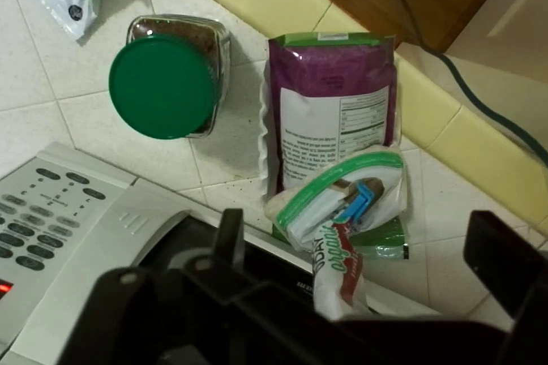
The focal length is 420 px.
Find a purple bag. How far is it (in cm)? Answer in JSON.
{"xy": [332, 67], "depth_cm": 31.3}
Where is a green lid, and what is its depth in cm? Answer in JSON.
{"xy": [164, 93], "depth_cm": 26.5}
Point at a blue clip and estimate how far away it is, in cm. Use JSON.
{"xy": [358, 207], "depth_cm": 31.5}
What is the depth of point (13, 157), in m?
0.41
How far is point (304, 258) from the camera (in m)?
0.41
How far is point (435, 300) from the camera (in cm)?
47.0
